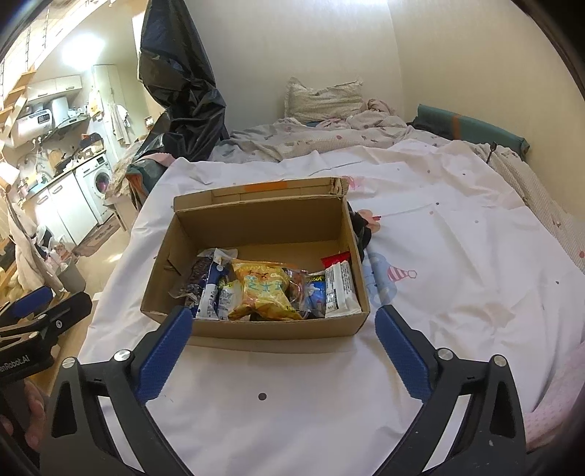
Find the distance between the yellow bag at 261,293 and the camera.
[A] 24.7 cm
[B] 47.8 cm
[A]
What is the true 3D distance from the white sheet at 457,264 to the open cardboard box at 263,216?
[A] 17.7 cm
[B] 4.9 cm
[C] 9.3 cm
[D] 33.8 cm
[D]
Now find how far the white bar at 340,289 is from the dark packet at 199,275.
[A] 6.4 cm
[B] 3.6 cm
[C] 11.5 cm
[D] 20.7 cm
[D]
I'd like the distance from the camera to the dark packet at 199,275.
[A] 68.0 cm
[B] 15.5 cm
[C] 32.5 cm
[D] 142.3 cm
[C]
